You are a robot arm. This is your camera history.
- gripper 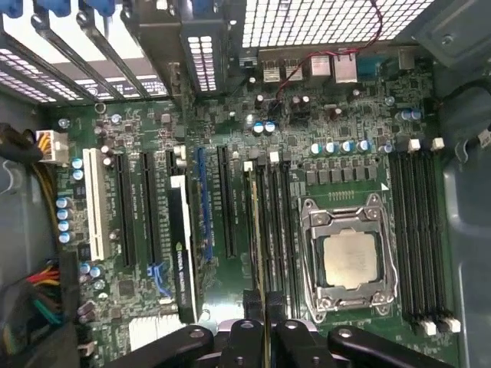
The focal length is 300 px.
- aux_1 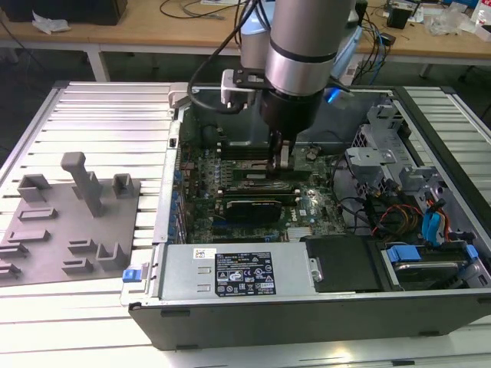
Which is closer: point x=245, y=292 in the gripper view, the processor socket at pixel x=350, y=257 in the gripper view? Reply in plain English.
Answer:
Comparing point x=245, y=292 in the gripper view with the processor socket at pixel x=350, y=257 in the gripper view, the nearer to the camera is point x=245, y=292 in the gripper view.
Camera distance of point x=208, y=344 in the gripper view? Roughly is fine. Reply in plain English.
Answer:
Measured from the camera, point x=208, y=344 in the gripper view is 10 cm away.
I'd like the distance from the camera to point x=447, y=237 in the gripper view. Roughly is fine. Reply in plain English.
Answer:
The z-distance from the camera to point x=447, y=237 in the gripper view is 26 cm.
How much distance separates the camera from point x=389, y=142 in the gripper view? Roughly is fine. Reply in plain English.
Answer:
The z-distance from the camera to point x=389, y=142 in the gripper view is 26 cm.
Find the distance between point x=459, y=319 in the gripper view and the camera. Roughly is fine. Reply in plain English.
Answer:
From the lens, point x=459, y=319 in the gripper view is about 25 cm away.
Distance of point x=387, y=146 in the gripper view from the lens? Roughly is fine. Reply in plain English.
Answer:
The image puts point x=387, y=146 in the gripper view at a depth of 25 cm.
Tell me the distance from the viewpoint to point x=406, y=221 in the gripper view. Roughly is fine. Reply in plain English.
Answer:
The estimated depth of point x=406, y=221 in the gripper view from the camera is 26 cm.
